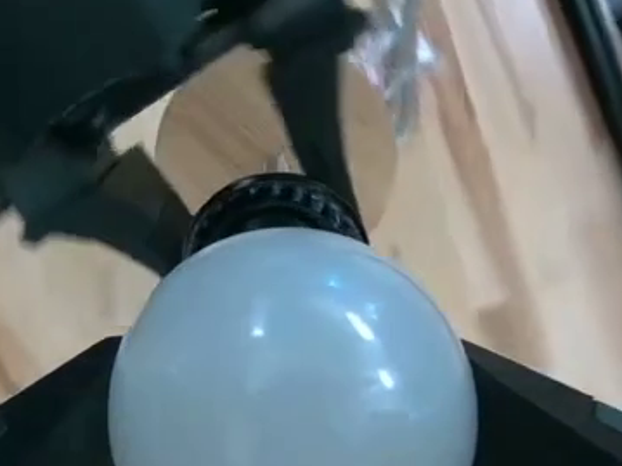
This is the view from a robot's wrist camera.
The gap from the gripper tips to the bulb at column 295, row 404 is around 30 mm.
